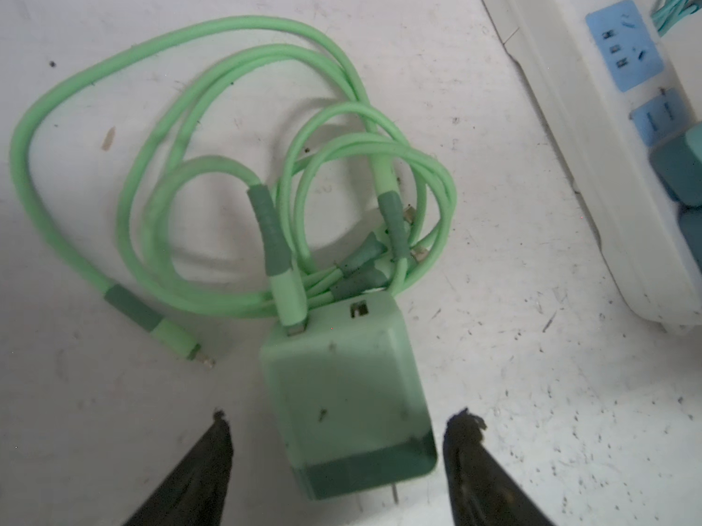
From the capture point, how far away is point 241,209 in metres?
0.112

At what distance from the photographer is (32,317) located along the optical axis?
9.1cm

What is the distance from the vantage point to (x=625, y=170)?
0.137 m

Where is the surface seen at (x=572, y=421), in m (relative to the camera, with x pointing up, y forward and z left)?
(-0.065, 0.147, -0.098)

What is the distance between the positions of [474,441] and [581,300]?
4.24 inches

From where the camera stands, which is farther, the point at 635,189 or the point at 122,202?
the point at 635,189

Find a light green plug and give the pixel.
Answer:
[344, 397]

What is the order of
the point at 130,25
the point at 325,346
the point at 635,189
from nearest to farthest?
the point at 325,346 → the point at 130,25 → the point at 635,189

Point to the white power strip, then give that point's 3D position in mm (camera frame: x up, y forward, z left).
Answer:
(591, 141), at (50, 143, -105)

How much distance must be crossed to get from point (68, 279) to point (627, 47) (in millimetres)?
230

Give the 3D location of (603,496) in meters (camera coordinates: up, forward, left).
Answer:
(-0.097, 0.147, -0.111)

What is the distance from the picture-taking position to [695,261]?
0.135 m

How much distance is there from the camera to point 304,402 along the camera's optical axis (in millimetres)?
81

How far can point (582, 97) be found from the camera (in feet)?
0.454

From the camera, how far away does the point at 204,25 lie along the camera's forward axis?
11.2 cm

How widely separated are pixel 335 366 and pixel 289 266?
2.7 centimetres

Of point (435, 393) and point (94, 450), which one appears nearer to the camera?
point (94, 450)

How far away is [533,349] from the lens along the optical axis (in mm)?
144
